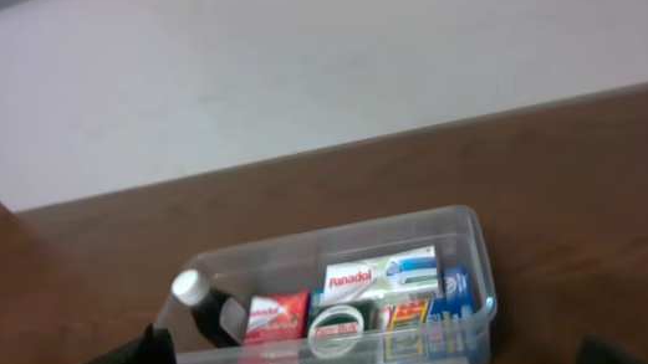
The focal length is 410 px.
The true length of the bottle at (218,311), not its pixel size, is 9.7 centimeters.
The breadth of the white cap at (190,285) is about 3.0 centimeters.
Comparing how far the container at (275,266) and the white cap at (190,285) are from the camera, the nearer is the white cap.
